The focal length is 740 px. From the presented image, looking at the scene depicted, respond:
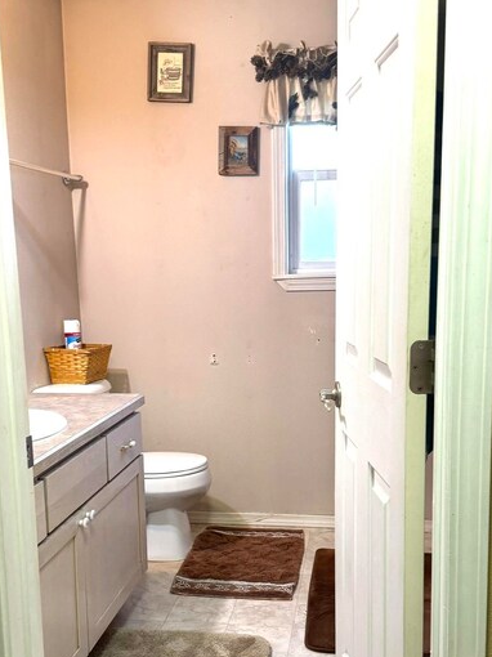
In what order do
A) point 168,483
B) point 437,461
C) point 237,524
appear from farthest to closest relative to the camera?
point 237,524 > point 168,483 > point 437,461

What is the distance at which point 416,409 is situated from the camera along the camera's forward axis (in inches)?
49.6

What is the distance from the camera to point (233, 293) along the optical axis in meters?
3.56

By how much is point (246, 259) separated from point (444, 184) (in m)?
2.44

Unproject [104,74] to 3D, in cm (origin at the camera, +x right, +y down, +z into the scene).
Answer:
(-65, -116, 357)

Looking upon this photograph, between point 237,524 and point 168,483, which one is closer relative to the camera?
point 168,483

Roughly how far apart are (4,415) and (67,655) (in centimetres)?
106

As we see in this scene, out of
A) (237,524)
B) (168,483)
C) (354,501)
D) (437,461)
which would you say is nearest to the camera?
(437,461)

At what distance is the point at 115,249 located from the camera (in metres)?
3.63

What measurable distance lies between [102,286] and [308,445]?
4.14ft

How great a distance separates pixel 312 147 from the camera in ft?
11.5

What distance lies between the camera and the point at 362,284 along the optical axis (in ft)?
5.42

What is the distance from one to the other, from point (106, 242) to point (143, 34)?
950 millimetres

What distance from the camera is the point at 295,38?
3.42 meters

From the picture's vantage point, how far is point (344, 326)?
1861 mm

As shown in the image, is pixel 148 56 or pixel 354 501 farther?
pixel 148 56

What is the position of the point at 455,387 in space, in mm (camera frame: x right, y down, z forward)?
(317, 89, 1116)

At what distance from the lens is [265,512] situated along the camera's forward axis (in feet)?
11.9

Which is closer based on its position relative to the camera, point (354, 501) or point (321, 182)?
point (354, 501)

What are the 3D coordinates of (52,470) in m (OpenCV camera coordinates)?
(-0.51, 0.38, 1.94)

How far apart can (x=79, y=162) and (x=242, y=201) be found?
0.80 meters

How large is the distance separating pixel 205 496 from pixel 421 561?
2473mm

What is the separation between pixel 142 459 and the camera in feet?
9.19
